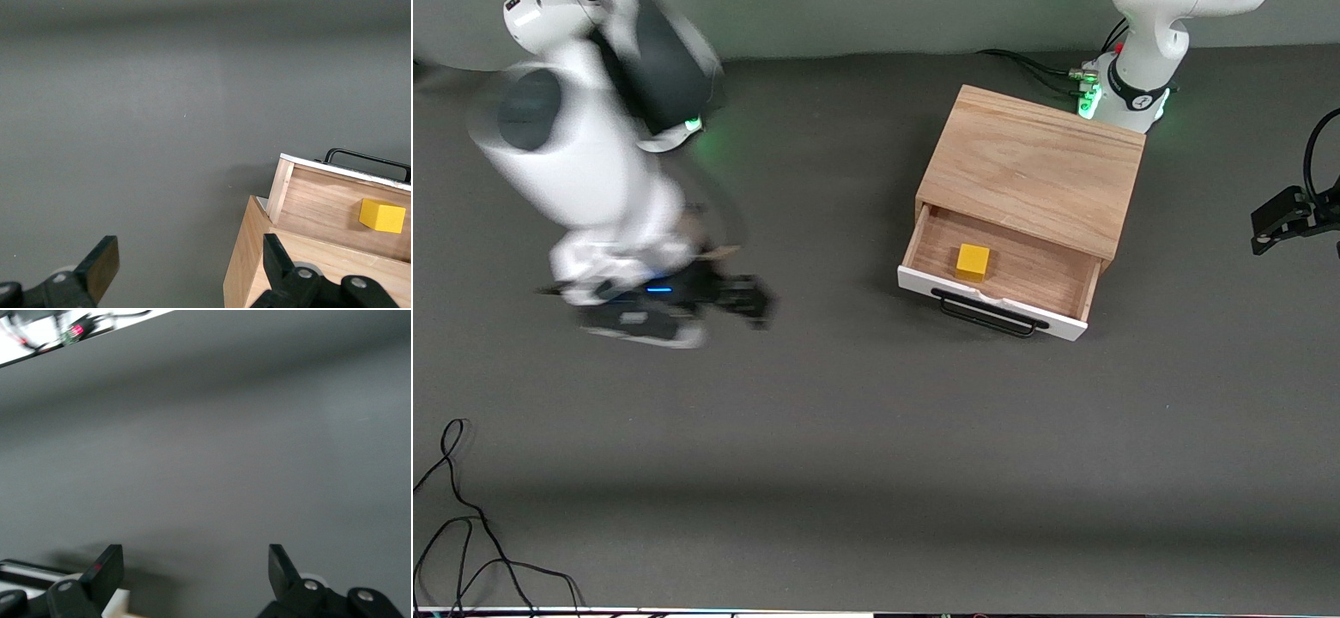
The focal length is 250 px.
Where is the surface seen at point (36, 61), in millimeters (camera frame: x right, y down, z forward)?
(-411, -228, 592)

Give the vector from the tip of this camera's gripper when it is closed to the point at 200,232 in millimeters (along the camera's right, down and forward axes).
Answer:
(-7, 131, 474)

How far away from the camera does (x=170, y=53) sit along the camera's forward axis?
586 millimetres

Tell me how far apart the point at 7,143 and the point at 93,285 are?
677 millimetres

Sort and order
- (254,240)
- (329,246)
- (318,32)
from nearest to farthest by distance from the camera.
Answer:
(329,246)
(254,240)
(318,32)

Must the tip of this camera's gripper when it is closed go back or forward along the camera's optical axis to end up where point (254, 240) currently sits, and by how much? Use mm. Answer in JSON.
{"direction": "forward", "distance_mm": 317}

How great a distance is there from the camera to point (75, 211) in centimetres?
63.7

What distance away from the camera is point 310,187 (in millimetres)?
491

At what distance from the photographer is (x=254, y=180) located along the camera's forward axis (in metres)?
0.619

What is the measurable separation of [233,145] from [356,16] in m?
0.410

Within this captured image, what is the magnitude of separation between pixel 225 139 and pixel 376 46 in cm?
41.3

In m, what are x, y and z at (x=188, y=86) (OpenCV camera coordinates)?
(-0.047, -0.168, 0.594)

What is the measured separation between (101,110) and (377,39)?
674 mm

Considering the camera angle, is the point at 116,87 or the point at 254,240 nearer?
the point at 254,240

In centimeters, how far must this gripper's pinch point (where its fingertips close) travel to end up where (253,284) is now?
31.8

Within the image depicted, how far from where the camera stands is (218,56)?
58.5 centimetres

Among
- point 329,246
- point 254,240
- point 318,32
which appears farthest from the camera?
point 318,32

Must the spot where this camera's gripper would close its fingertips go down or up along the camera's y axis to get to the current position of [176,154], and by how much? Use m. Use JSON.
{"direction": "up", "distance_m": 0.068}

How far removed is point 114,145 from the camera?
2.016 feet

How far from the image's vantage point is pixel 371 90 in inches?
23.16

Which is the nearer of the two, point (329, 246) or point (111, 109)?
point (329, 246)

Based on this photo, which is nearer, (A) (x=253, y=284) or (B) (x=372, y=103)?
(A) (x=253, y=284)

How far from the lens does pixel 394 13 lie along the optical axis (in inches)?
22.32

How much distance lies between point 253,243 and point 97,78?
0.516m

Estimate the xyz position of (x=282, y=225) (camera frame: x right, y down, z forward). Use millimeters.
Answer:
(151, 139, 497)

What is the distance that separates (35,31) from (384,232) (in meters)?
0.888

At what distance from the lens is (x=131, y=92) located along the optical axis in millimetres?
598
